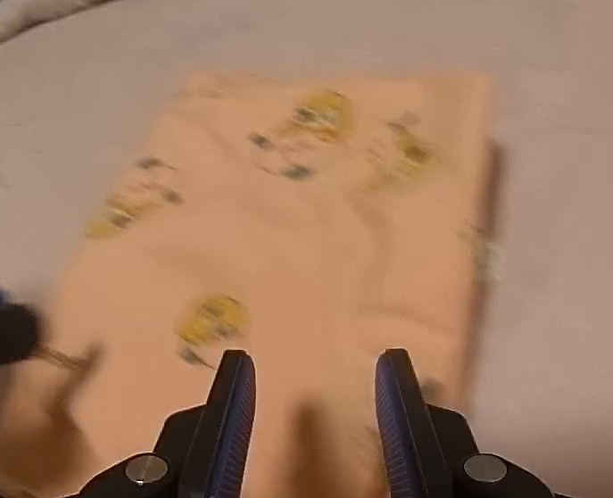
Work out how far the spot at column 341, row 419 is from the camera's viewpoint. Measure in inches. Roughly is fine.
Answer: 6 inches.
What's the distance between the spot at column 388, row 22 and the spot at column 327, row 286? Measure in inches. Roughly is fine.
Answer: 8 inches.
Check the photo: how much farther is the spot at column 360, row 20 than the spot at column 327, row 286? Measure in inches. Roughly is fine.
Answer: 6 inches.
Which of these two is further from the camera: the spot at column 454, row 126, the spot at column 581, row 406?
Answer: The spot at column 454, row 126.
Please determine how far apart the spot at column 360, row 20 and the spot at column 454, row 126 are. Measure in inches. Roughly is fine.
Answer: 7 inches.
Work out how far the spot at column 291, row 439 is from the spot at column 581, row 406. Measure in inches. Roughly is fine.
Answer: 3 inches.
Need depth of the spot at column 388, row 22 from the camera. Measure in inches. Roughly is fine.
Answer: 13 inches.
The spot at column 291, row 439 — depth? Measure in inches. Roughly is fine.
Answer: 6 inches.
